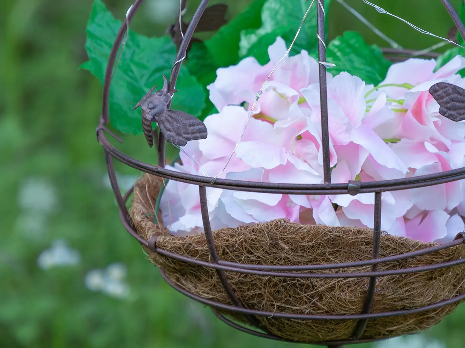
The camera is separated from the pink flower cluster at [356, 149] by 27.7 inches.
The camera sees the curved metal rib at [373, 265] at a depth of 27.2 inches.
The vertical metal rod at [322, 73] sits 26.5 inches from the camera.
